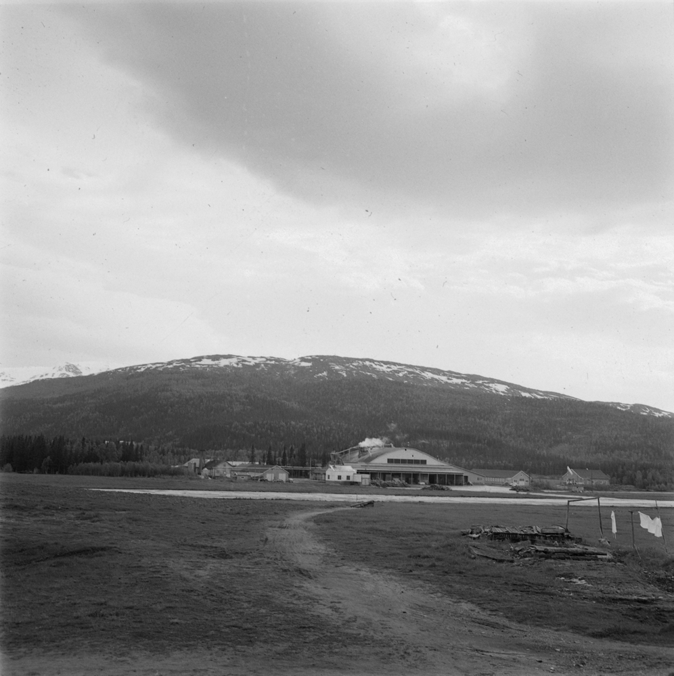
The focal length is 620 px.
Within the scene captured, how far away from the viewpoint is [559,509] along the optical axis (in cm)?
5503

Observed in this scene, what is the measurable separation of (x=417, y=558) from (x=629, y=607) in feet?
26.9

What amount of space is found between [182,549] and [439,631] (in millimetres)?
11534

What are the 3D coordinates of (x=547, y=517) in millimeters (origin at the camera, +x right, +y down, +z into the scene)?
(15216, 13011, 44594)

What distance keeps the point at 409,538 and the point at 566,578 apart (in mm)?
9684

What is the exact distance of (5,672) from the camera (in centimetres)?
991

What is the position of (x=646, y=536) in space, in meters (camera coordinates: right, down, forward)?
(18.07, 11.59, 35.94)

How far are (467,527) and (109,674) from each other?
28.3 meters

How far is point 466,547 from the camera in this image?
84.5 feet

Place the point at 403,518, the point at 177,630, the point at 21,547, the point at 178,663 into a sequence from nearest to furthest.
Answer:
the point at 178,663
the point at 177,630
the point at 21,547
the point at 403,518

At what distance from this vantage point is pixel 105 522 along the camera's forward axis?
2683 cm

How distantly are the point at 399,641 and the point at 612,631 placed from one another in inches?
219

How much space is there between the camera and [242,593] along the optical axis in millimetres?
16234

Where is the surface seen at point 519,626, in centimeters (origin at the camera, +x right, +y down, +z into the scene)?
(439, 695, 1482)

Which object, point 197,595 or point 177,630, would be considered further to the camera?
point 197,595

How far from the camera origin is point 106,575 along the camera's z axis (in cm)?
1700

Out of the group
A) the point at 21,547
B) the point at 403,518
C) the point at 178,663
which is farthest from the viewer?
the point at 403,518

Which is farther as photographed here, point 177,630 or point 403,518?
point 403,518

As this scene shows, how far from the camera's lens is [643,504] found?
6894 cm

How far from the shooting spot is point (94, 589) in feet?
51.1

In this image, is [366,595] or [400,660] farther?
[366,595]

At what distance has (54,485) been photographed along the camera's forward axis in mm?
53656

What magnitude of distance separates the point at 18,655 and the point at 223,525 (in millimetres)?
20055
